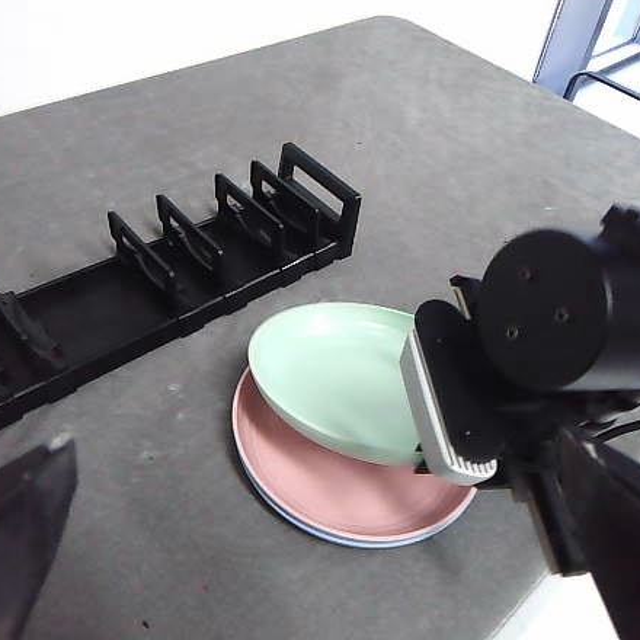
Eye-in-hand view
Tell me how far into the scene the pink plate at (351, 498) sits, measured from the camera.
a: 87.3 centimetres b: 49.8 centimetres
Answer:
b
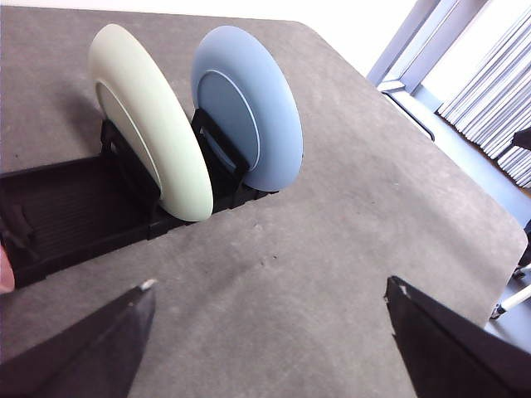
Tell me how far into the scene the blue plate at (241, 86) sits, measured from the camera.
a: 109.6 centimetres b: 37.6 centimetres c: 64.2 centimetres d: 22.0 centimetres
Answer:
b
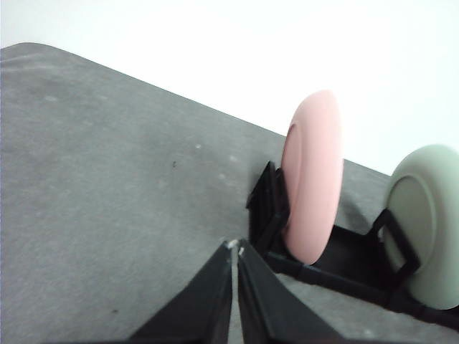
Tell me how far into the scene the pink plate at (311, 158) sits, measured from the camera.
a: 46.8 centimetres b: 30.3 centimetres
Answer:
b
